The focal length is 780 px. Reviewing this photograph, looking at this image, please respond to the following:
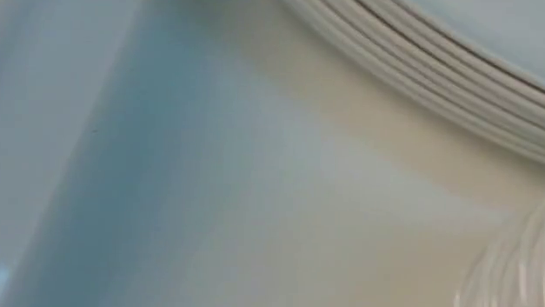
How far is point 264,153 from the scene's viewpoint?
0.354 m

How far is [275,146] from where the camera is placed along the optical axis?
14.03 inches

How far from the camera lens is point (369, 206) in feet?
1.160

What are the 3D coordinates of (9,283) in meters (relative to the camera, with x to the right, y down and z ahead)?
(-0.103, 0.051, 0.308)

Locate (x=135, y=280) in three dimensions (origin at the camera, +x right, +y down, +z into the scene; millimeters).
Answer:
(-56, 52, 319)

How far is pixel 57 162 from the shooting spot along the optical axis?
1.086 ft

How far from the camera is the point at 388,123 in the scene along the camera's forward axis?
373 millimetres

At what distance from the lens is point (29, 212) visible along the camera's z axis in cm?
32.0

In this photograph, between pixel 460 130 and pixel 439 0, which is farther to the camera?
pixel 460 130

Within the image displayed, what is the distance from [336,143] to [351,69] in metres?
0.041

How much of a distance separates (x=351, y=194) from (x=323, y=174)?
0.015m

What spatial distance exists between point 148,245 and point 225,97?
79mm

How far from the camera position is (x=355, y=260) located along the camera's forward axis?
342 millimetres

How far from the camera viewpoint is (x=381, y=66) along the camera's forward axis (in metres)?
0.357

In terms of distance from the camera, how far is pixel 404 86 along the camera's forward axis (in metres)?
0.359

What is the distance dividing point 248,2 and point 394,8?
86mm

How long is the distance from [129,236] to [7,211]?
1.96 inches

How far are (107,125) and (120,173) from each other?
0.023 metres

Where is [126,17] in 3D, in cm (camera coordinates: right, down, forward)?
(-6.7, -6.3, 36.6)
